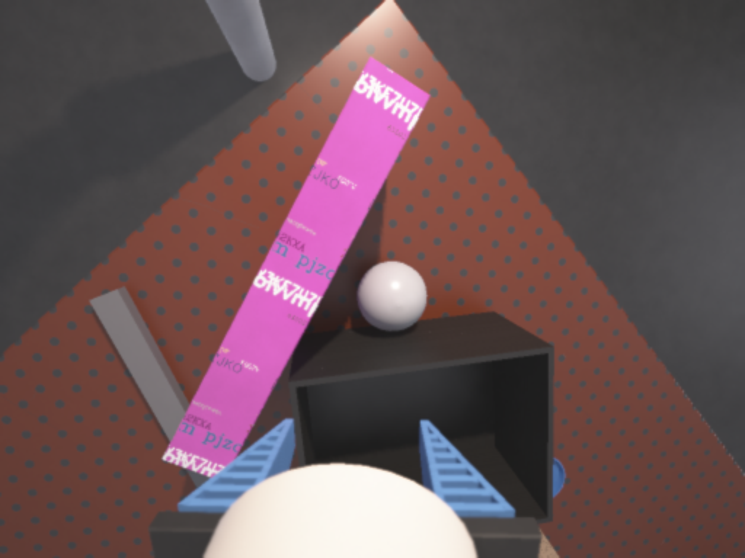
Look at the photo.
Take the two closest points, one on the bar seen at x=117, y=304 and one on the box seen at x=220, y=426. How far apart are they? 2.8 centimetres.
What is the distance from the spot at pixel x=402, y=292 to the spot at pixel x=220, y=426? 15.0 centimetres.
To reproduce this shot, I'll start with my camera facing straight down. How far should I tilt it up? 13°.
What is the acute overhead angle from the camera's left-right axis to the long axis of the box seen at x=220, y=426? 61°.
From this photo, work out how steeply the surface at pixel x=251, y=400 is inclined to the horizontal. 0°.
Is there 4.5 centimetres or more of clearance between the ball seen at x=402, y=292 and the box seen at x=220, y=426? Nope.
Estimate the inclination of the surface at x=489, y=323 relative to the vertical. 0°.
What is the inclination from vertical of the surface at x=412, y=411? 90°.
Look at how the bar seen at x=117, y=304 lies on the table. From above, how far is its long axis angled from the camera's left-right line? 69°.
